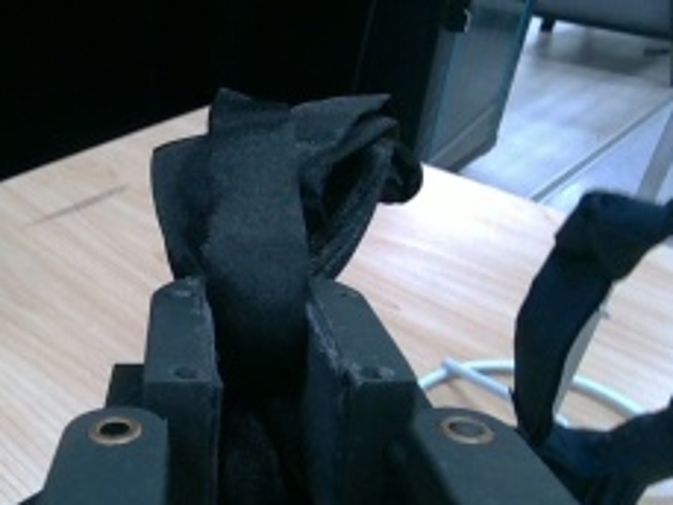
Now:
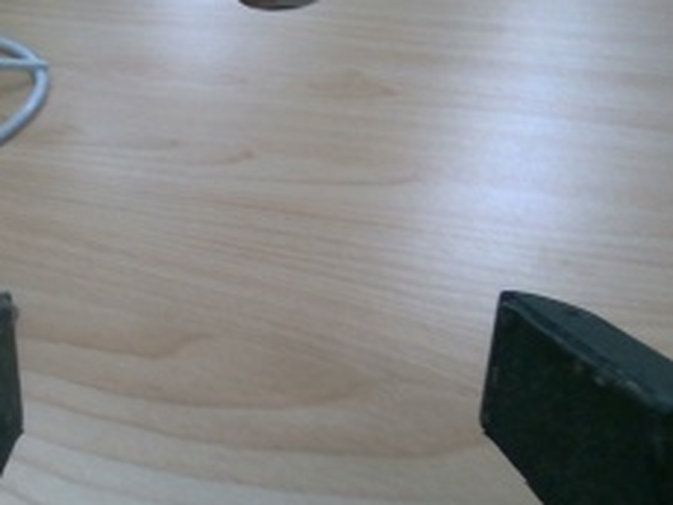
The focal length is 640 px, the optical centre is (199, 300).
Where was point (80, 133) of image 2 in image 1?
out of view
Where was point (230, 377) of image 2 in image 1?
out of view
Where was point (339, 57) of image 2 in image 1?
out of view
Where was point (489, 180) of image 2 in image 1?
out of view
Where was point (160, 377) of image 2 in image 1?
out of view
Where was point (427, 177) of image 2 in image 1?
out of view
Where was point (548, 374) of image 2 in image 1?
on the gripper
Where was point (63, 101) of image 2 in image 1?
out of view
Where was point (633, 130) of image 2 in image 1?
out of view
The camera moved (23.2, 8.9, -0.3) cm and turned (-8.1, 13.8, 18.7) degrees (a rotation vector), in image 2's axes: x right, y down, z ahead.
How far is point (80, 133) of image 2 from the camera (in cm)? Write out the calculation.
Match in image 1: out of view, so can't triangulate
Depth by eye ≈ 28.0 cm
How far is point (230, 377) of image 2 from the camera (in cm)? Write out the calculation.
Match in image 1: out of view, so can't triangulate
Depth by eye ≈ 18.3 cm
